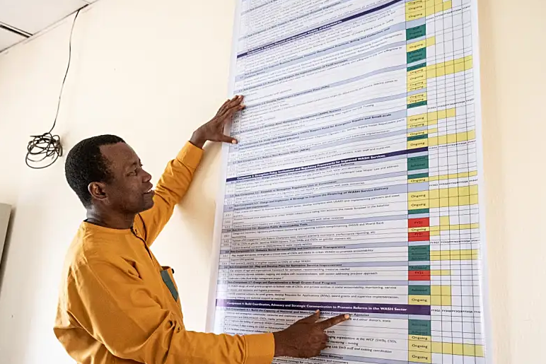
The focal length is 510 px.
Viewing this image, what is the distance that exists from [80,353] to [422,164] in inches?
38.6

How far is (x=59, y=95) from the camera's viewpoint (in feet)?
8.72

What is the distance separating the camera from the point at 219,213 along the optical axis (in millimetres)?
1616

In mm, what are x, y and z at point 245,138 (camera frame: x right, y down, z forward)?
(-88, -138, 1624)

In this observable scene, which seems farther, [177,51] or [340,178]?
[177,51]

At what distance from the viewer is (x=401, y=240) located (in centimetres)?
119

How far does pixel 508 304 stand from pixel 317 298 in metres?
0.48

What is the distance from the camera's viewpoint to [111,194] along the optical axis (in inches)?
54.5

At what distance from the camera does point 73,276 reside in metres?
1.25

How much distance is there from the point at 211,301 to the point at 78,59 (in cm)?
163

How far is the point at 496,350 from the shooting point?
1.01m

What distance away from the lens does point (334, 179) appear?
1.36 meters

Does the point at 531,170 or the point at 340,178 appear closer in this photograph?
the point at 531,170

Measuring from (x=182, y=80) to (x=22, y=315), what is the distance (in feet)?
4.51

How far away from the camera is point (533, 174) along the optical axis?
3.39ft

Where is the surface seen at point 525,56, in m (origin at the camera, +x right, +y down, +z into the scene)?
(0.56, -0.28, 1.10)

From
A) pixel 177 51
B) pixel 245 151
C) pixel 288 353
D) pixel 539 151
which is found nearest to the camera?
pixel 539 151

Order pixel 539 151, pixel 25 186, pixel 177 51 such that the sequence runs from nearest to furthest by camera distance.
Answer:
1. pixel 539 151
2. pixel 177 51
3. pixel 25 186

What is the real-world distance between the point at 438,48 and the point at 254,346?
0.85 m

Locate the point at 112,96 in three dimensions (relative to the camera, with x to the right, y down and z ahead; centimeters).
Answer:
(-71, -38, 228)

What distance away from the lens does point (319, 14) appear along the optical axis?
1.53 m

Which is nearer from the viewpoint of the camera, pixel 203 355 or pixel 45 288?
pixel 203 355

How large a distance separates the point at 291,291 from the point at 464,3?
858 mm
